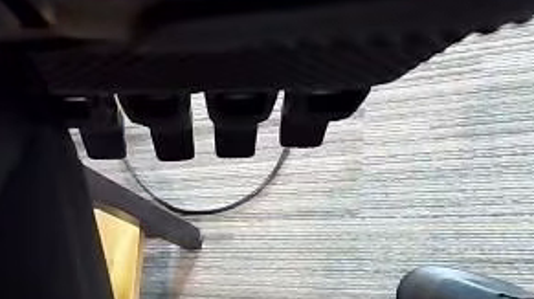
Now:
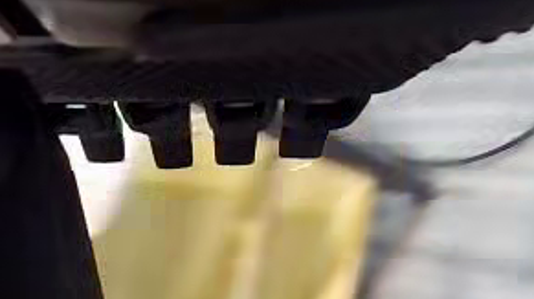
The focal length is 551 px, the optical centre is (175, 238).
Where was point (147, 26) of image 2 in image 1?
on the gripper
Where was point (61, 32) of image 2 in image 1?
on the gripper
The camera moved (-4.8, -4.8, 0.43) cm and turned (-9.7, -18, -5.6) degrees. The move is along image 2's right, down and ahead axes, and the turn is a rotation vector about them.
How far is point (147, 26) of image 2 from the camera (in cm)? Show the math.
Match in image 1: it moves with the camera, so can't triangulate
Depth ≈ 5.6 cm
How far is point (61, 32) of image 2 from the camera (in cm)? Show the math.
Match in image 1: it moves with the camera, so can't triangulate
Depth ≈ 5.7 cm
